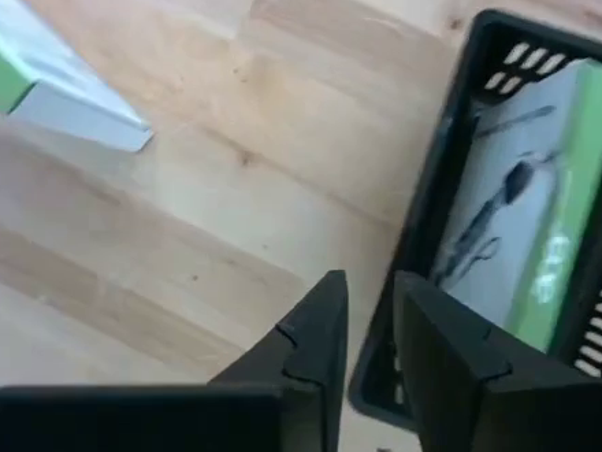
Q: Is the spot at (534, 54) further away from the camera than the spot at (149, 78)?
A: no
Q: Where along the depth axis is the spot at (51, 236), counting from the camera in cm? A rough figure will do. Reply in plain English.
A: Somewhere near 24 cm.
Q: From the camera, how far is the spot at (282, 128) in cm? A rough figure will do. Reply in plain English.
A: Estimated at 22 cm.
Q: Along the viewing direction, how far away is the spot at (103, 44) in cm? A rough figure will do. Reply in plain English.
A: 23 cm or so.
Q: Calculate the distance from the spot at (282, 128) to the spot at (43, 375). Use cm. A rough figure will do. Reply in plain English.
A: 18 cm
Q: Is the camera more than 11 cm away from the spot at (43, 375)?
A: yes
Q: dist the spot at (74, 176) to the spot at (149, 78) in cm? A rough figure will do. Reply in plain English.
A: Roughly 6 cm.
